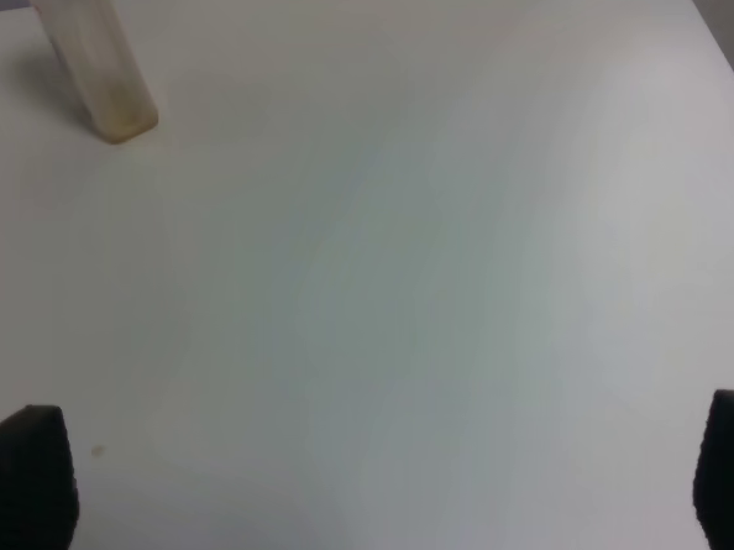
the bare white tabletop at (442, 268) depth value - 42.3 cm
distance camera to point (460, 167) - 47.3 cm
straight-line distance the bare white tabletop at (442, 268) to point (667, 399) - 13.5 cm
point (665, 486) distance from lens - 33.6 cm
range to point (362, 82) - 53.5 cm
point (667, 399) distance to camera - 36.4 cm
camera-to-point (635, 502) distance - 33.3 cm
